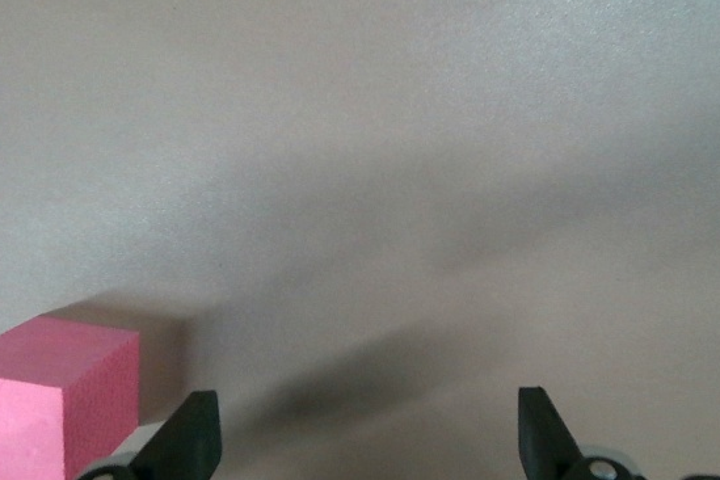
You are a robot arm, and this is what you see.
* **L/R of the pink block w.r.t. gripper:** left
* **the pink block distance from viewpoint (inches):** 8.8
